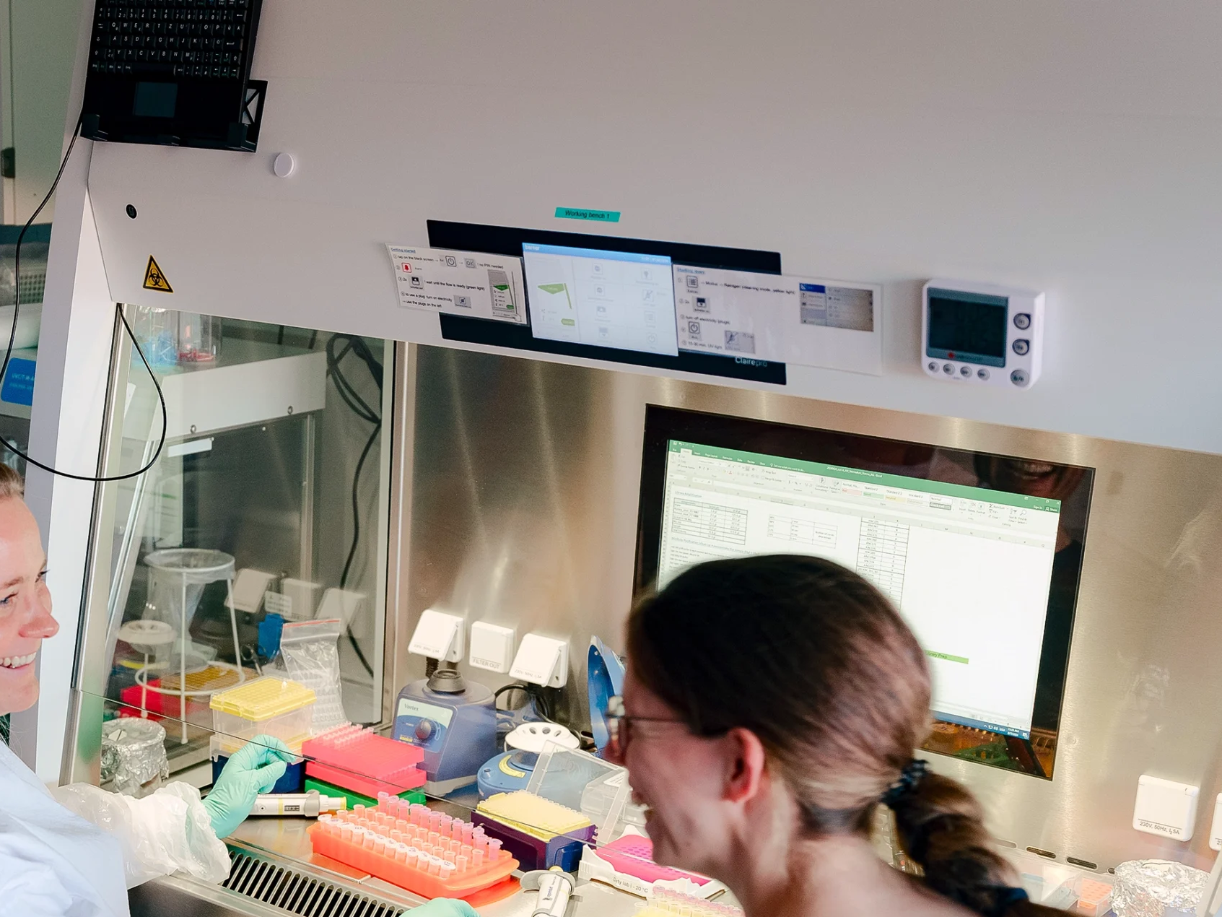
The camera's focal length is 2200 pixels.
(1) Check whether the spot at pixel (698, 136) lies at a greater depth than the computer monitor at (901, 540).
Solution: no
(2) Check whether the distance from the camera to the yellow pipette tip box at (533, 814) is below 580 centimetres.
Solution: yes
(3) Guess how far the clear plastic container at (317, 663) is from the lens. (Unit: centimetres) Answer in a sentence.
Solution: The distance from the camera to the clear plastic container at (317, 663) is 264 centimetres.
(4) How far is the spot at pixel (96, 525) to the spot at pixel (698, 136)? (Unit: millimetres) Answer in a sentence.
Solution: The spot at pixel (698, 136) lies at a distance from the spot at pixel (96, 525) of about 858 millimetres.
